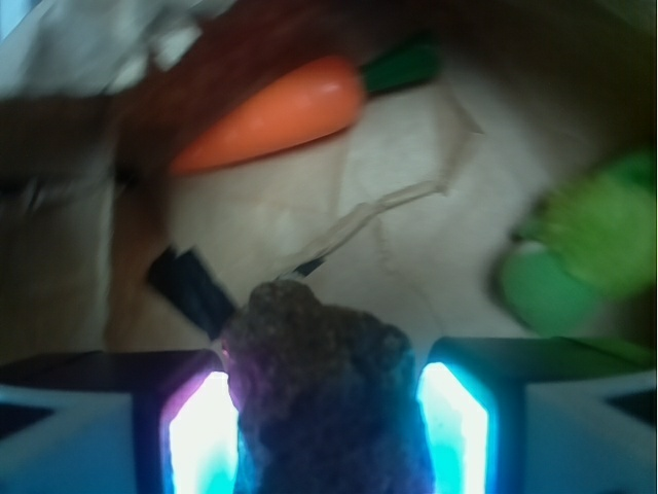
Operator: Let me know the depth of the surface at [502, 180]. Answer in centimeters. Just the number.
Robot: 14.5
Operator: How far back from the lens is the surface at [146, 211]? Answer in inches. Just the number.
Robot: 7.1
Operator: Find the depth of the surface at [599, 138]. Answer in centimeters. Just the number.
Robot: 12.7
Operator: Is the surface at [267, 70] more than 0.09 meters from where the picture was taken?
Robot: yes
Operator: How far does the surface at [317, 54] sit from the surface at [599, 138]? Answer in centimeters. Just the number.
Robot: 12.7
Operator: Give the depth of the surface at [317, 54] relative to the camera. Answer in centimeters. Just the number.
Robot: 15.6
